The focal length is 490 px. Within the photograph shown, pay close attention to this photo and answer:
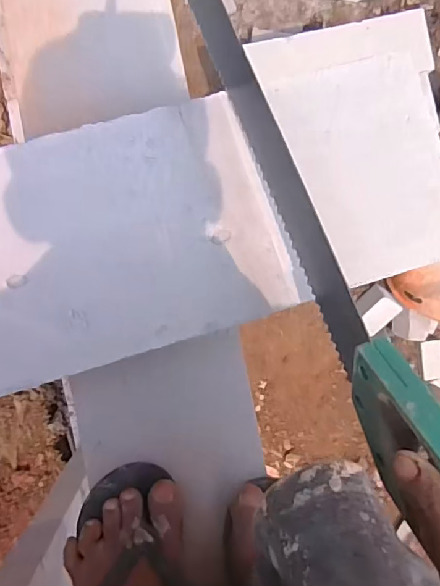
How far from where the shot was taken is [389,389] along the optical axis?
11.83 inches

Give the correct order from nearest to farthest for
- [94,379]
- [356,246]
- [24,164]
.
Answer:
[24,164], [356,246], [94,379]

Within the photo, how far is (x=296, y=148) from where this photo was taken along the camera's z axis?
42.7 cm

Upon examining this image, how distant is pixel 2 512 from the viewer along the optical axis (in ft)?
6.262

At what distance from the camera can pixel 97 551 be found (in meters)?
0.469

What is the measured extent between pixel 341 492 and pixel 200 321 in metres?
0.243

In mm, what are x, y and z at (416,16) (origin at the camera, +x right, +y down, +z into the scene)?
(568, -808, 1411)

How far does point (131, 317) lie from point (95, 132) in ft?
0.525

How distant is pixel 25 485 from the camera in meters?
1.965

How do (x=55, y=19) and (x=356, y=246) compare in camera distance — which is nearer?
(x=356, y=246)

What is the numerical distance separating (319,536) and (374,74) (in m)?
0.403

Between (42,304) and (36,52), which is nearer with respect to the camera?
(42,304)

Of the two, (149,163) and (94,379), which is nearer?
(149,163)

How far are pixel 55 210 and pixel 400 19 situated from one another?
4.646 feet

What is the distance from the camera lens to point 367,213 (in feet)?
1.461

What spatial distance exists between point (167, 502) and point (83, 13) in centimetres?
50.4

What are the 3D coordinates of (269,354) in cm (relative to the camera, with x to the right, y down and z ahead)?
(20.6, 25.5, 213.8)

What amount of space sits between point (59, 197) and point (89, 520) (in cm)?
30.4

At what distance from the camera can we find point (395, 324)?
2010 millimetres

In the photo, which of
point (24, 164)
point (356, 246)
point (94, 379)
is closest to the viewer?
point (24, 164)

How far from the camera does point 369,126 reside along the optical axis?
1.485 ft

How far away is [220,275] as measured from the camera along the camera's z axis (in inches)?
16.64

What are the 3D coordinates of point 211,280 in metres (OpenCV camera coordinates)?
(-0.008, -0.012, 0.422)
